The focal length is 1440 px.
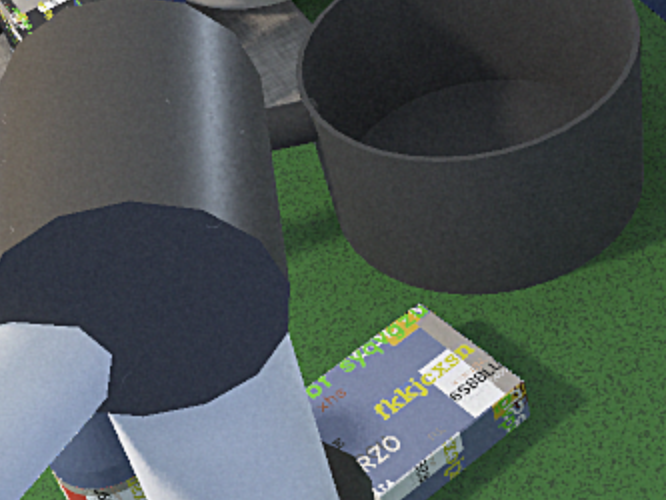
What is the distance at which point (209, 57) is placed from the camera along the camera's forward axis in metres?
0.38

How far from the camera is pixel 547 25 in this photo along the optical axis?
2.609 ft

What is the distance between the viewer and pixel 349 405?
665 mm

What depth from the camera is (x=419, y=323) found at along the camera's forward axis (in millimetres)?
691

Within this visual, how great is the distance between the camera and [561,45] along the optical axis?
0.80 m

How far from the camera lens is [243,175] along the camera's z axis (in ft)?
1.16

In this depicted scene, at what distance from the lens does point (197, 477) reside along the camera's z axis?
42.1cm

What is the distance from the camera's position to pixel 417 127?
822 millimetres

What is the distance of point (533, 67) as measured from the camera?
82.2 cm
